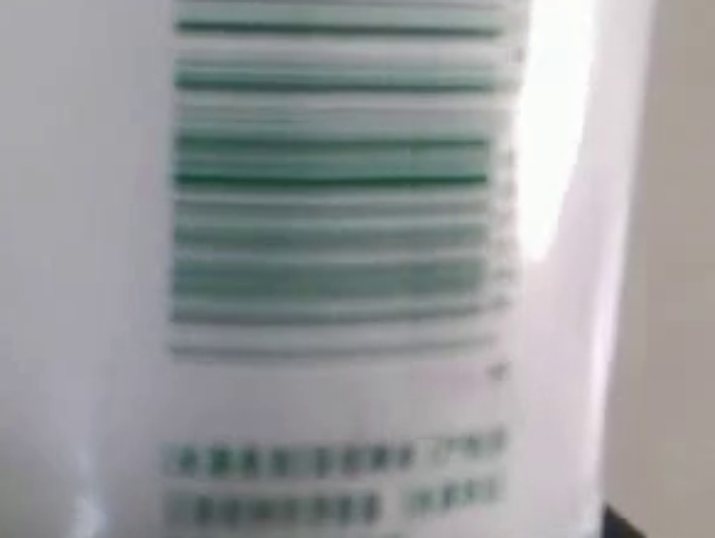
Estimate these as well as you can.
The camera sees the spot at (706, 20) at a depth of 43.6 cm.
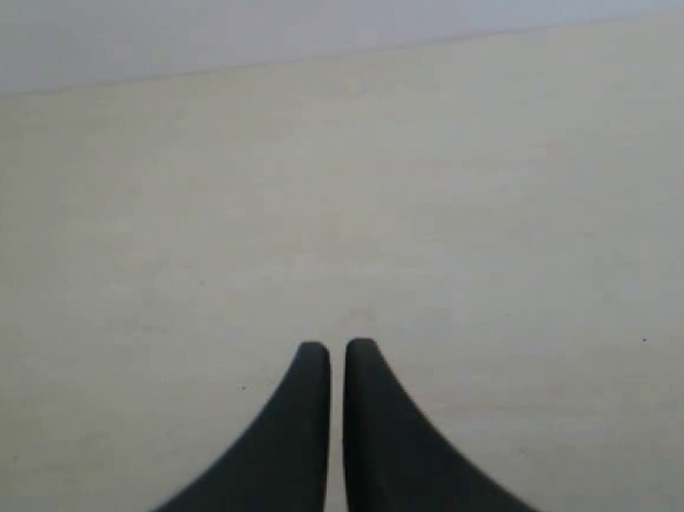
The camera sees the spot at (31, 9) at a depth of 59.9 cm.
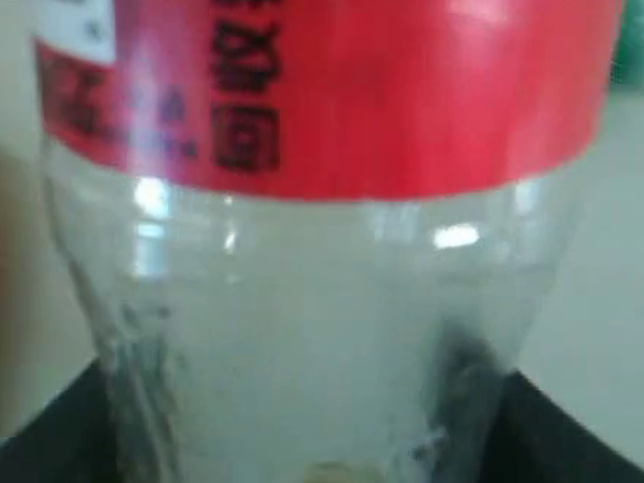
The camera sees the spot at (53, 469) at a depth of 7.8 cm.
